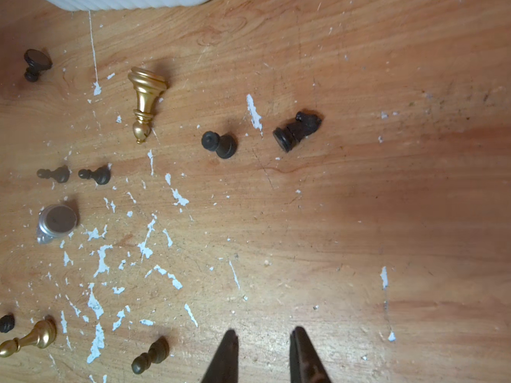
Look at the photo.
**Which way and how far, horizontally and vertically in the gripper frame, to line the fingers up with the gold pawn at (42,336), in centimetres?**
The sideways and vertical offset from the gripper's axis to the gold pawn at (42,336) is 22.0 centimetres left and 14.1 centimetres down.

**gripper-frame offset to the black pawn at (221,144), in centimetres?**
Go 3.4 centimetres left, 3.5 centimetres up and 12.2 centimetres forward.

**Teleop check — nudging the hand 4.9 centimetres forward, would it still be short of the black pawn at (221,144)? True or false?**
True.

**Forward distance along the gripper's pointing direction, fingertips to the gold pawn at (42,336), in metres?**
Approximately 0.105 metres.

